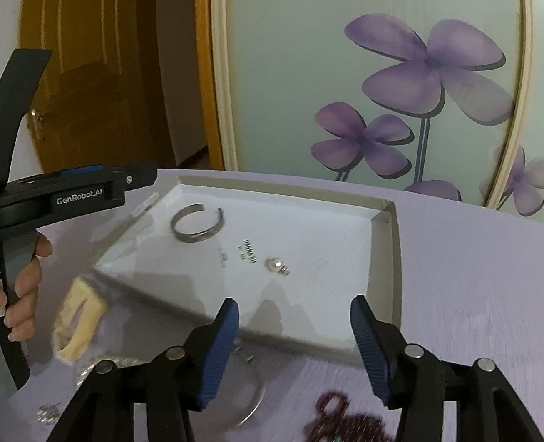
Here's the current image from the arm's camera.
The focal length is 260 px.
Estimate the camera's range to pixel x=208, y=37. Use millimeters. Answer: 553 mm
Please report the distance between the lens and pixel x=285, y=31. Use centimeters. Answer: 51.5 cm
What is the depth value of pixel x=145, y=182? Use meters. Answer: 0.177 m
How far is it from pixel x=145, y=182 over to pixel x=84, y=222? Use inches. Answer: 10.4 in
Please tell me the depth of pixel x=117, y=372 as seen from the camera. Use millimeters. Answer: 62 mm
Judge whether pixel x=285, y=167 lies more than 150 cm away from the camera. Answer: No
